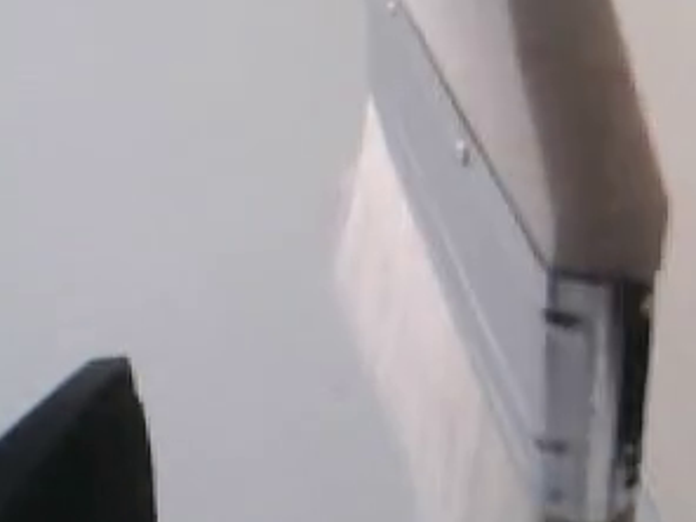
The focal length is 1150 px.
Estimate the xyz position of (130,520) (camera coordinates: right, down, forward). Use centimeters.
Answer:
(-2.0, 2.4, 11.5)

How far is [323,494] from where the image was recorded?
55.6 cm

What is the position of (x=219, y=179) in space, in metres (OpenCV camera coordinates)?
(-0.064, -0.041, 0.585)

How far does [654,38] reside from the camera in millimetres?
441

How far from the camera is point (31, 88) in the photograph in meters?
0.571

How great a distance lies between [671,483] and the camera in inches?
22.15

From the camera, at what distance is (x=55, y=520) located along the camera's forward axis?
97 millimetres

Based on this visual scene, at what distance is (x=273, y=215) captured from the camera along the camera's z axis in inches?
23.16

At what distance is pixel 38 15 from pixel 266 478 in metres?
0.253

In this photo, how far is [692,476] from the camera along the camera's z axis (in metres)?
0.542

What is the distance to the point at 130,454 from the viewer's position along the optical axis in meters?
0.114

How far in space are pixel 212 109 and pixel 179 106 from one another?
17 millimetres

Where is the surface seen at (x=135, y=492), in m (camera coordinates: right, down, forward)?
(-0.020, 0.022, 0.116)

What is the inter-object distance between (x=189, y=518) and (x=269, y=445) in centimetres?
4.7

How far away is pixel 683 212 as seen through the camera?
46.8cm

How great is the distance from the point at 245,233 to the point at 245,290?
0.029 metres
